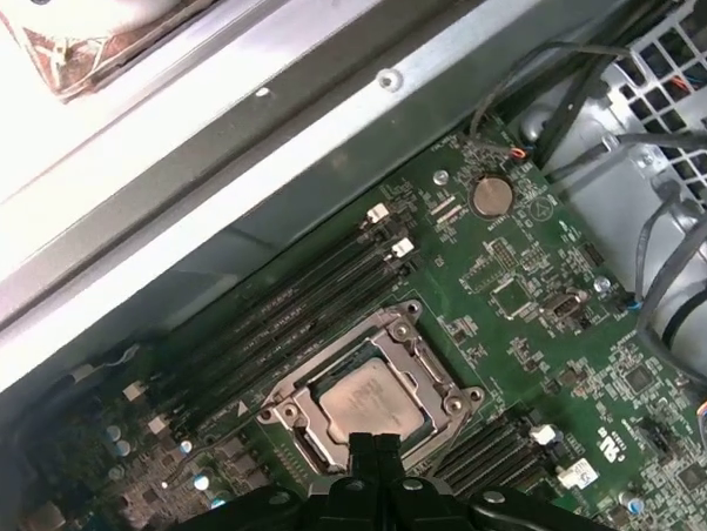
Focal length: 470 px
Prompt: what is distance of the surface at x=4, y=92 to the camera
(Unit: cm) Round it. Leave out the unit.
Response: 27

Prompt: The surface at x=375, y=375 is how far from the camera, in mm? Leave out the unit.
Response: 232

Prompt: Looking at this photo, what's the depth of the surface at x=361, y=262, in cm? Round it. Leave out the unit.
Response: 24

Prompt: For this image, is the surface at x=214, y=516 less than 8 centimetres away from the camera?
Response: no

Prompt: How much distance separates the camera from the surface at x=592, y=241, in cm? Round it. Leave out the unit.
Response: 26

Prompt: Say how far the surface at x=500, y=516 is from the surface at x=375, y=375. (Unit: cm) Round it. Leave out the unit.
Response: 13

